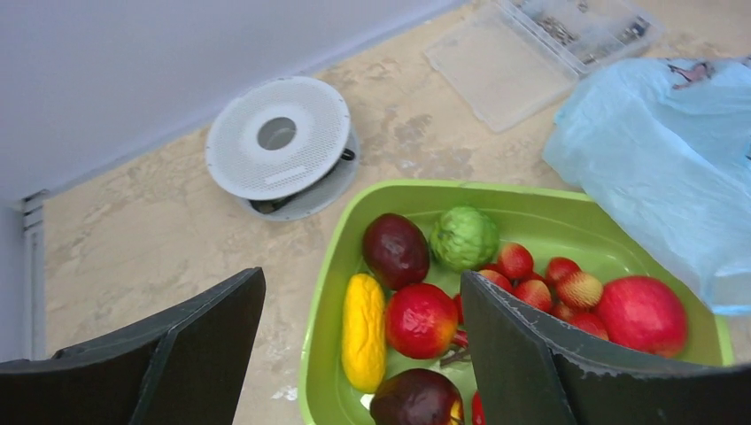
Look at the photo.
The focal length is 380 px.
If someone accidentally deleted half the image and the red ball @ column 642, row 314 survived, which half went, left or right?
Left.
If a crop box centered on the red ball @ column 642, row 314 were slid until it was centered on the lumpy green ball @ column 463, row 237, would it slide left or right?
Left.
